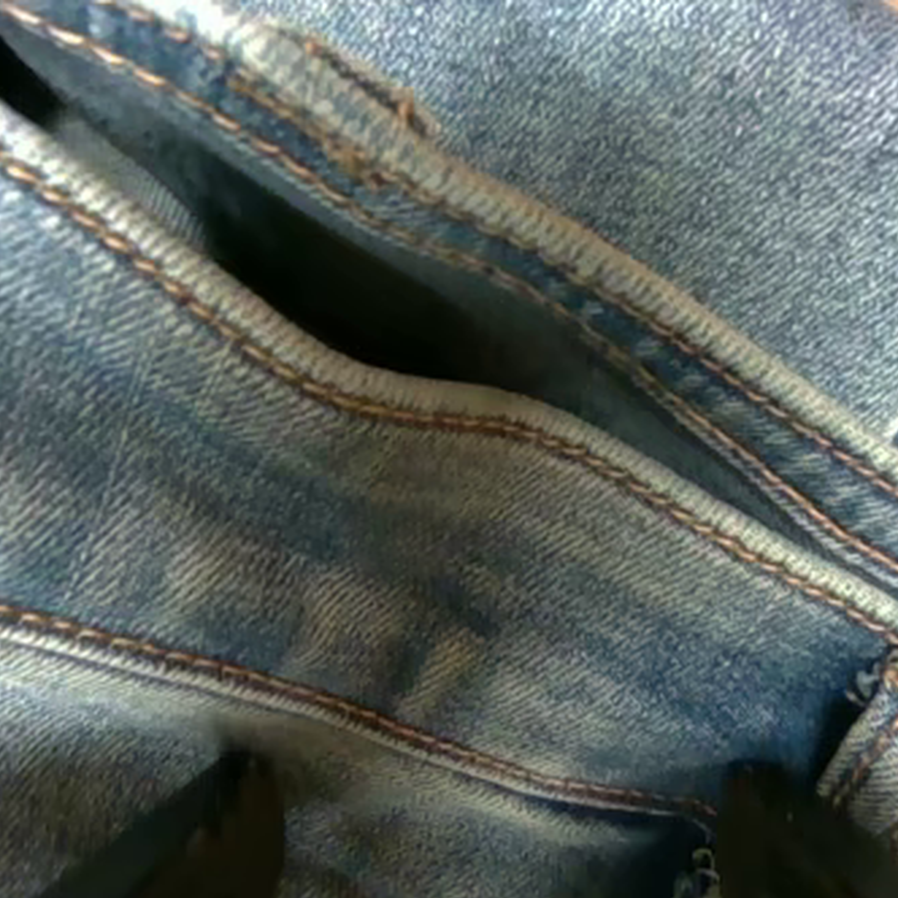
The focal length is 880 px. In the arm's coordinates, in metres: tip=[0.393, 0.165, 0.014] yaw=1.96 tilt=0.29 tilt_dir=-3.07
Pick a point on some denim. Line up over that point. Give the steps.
Denim: at (82, 536)
Where the gripper would land: (490, 805)
Error right in the image ~ -0.036 m
Error up in the image ~ 0.032 m
Image right, in the arm's axes = (cos(yaw), sin(yaw)) = (cos(1.96), sin(1.96)) = (-0.379, 0.925)
Image up, in the arm's axes = (-sin(yaw), cos(yaw)) = (-0.925, -0.379)
Move = error right * image right + error up * image up = -0.036 * (-0.379, 0.925) + 0.032 * (-0.925, -0.379) = (-0.016, -0.045) m
New position = tip + move = (0.393, 0.165) + (-0.016, -0.045) = (0.377, 0.120) m
Distance to move = sqrt((-0.016)**2 + (-0.045)**2) = 0.048 m
Lined up already (within 0.02 m)? 0.048 >= 0.02, so no
